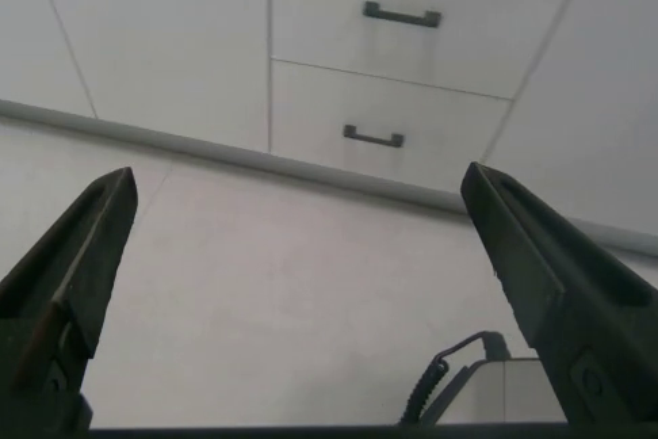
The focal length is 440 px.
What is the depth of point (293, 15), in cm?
59.7
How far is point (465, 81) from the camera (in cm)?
59.5
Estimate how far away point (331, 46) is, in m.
0.612
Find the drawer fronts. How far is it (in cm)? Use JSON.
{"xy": [393, 73], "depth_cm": 61.5}
